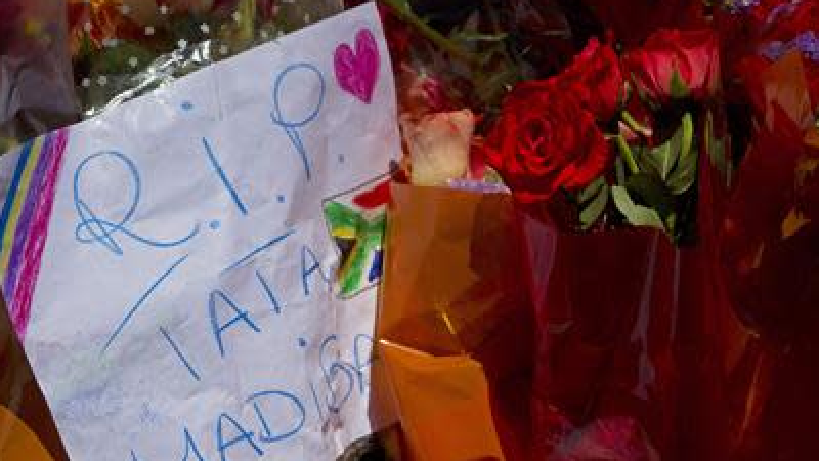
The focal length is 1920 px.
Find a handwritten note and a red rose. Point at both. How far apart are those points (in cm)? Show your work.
Handwritten note: at (209, 279), depth ≈ 101.6 cm
Red rose: at (545, 144), depth ≈ 98.6 cm
Offset in the image plane ≈ 18.8 cm
Depth offset = 101.6 - 98.6 = 3.0 cm
Distance = √(offset in the image plane² + depth offset²) = √(18.8² + 3.0²) = 19.0 cm
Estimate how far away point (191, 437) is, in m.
1.02
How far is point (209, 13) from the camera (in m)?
1.07
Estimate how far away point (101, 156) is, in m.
1.00
